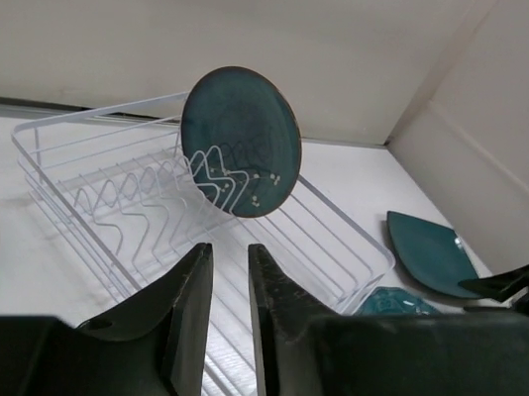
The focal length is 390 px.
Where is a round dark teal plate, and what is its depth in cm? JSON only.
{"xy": [242, 147], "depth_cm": 53.6}
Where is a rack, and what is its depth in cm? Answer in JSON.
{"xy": [112, 181], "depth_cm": 57.5}
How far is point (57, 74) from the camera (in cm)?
60.6
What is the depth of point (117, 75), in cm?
64.3
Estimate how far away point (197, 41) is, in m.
0.648
